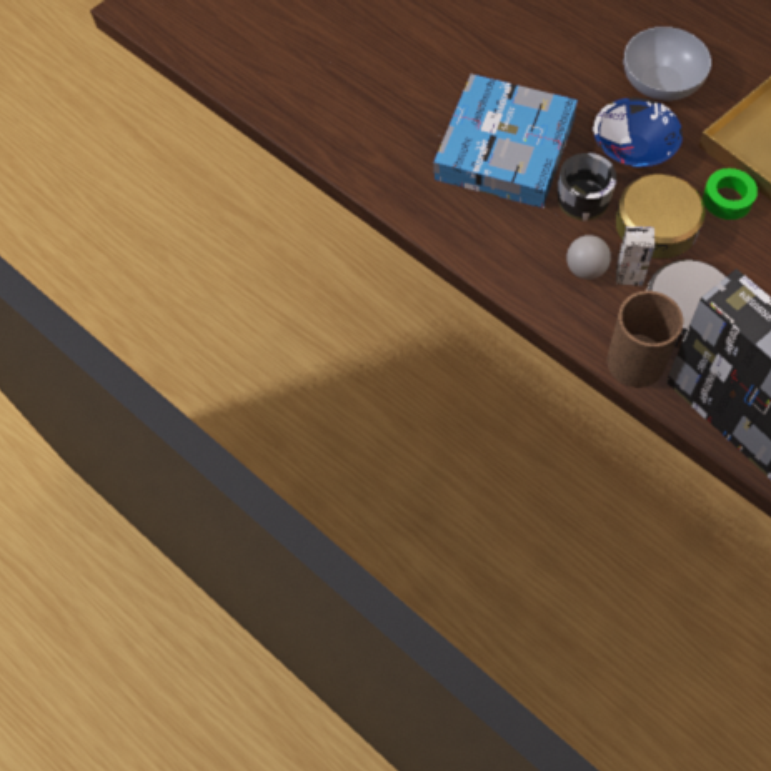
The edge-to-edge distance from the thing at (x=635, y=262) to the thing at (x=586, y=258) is 0.009m.
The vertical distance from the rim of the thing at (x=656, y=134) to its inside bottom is 0.023m.
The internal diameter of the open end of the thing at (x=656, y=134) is 0.084m.
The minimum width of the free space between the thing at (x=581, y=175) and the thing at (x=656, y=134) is 0.016m.
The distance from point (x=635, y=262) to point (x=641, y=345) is 0.120m.
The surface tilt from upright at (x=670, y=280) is 90 deg.
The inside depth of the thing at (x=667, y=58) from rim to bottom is 0.032m.
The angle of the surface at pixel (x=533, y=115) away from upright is 90 deg.
